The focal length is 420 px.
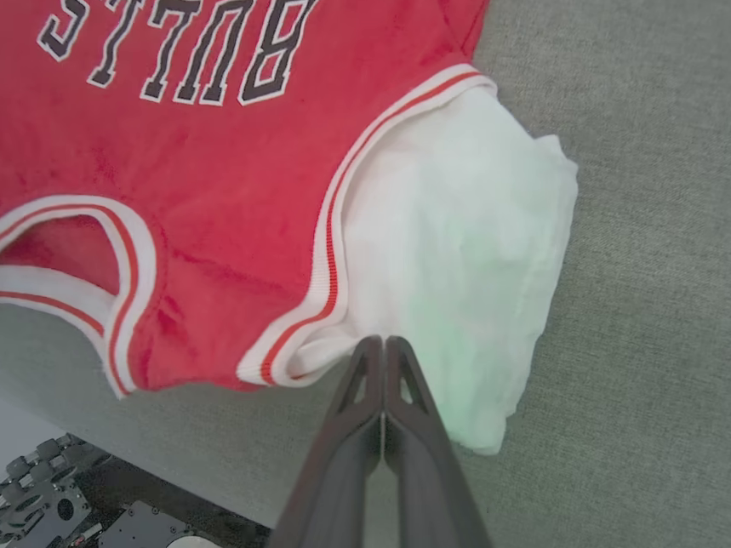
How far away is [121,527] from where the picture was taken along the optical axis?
1.303ft

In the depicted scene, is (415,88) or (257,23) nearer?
(415,88)

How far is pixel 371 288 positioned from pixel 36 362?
0.24 m

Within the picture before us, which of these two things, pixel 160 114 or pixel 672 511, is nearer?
pixel 672 511

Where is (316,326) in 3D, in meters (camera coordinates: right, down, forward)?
(-0.015, 0.016, 0.133)

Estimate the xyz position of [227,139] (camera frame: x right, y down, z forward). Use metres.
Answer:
(-0.065, -0.064, 0.202)

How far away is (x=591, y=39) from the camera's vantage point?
0.579 ft

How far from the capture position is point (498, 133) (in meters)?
0.15

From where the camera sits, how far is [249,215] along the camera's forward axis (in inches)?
7.19

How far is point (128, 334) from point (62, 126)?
13.1cm

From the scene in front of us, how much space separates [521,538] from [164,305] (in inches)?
6.88

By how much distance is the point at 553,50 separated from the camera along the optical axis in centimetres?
18.0

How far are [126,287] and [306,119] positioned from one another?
10.5 cm

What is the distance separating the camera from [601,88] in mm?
174

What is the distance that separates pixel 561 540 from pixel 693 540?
0.05 meters

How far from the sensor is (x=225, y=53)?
20.9 centimetres

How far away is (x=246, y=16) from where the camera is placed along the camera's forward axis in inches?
8.22

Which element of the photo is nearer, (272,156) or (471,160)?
(471,160)

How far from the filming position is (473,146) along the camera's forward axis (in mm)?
148

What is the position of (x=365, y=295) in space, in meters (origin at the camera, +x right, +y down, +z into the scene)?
(0.000, 0.007, 0.131)

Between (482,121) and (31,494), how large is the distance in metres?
0.52
